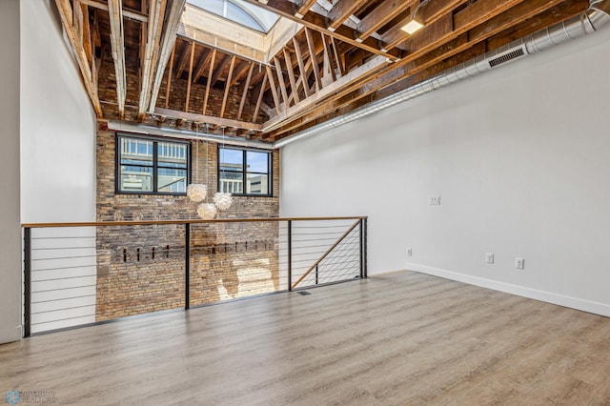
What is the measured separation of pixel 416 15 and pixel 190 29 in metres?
3.23

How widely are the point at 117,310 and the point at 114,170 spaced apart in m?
3.12

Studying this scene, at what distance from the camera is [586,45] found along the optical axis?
3.14 m

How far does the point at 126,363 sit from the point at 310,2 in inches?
130

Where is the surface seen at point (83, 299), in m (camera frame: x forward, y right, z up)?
(5.00, -3.72, -1.62)

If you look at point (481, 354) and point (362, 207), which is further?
point (362, 207)

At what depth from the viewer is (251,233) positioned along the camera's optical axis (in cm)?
825

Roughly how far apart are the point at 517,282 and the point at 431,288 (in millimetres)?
1002

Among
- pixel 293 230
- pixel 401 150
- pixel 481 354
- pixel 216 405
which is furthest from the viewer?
pixel 293 230

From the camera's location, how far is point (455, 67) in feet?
12.8

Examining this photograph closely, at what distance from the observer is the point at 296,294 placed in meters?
3.83

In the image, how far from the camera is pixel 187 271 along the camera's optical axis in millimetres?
3385

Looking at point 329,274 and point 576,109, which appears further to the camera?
point 329,274

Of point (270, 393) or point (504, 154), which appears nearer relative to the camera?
point (270, 393)

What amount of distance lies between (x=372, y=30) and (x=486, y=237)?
2987mm

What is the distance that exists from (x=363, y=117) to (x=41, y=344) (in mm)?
5615

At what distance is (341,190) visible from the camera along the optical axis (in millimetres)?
6578

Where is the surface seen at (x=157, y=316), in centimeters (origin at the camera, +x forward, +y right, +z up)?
(303, -150, -116)

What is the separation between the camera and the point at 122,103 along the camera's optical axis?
538 centimetres

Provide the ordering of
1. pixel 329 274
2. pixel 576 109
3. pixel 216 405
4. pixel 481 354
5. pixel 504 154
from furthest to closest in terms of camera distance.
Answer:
1. pixel 329 274
2. pixel 504 154
3. pixel 576 109
4. pixel 481 354
5. pixel 216 405

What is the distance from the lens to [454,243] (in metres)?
4.35

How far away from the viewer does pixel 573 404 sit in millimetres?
1740

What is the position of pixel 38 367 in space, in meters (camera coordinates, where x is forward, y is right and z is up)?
(2.07, -1.85, -1.14)
